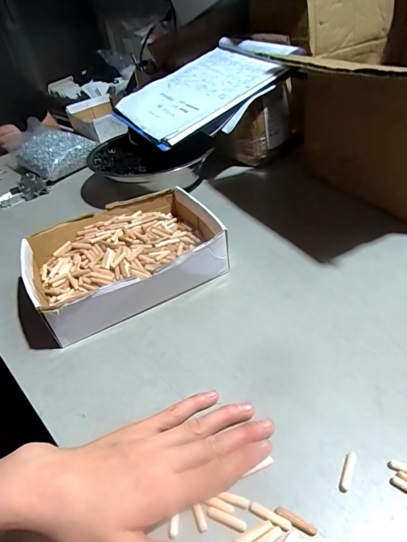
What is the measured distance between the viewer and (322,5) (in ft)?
1.710

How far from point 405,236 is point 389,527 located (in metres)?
0.375

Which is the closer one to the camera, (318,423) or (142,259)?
(318,423)

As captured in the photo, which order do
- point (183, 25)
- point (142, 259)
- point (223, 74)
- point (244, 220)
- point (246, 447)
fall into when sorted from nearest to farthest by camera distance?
1. point (246, 447)
2. point (142, 259)
3. point (244, 220)
4. point (223, 74)
5. point (183, 25)

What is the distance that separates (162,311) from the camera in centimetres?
43.2

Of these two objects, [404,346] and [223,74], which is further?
[223,74]

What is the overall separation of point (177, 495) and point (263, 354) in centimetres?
16.0

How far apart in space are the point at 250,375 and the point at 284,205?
1.294 ft

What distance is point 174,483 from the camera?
0.258m

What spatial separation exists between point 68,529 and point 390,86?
1.999 ft

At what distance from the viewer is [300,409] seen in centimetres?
31.9

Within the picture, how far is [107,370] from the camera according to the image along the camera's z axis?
0.371 metres

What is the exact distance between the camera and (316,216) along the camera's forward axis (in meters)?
0.612

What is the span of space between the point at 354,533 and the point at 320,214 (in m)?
0.474

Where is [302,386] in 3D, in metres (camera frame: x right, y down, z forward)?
(0.097, 0.113, 0.336)

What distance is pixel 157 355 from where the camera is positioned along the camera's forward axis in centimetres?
37.7

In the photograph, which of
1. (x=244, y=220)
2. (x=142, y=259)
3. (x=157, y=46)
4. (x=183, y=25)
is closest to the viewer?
(x=142, y=259)

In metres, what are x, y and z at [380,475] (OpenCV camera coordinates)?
(0.138, 0.160, 0.269)

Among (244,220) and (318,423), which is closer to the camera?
(318,423)

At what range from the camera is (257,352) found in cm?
37.0

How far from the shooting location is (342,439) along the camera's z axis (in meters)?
0.293

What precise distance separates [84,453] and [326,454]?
0.198 m

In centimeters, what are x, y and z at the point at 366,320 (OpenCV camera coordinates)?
(18.3, 5.6, 38.6)
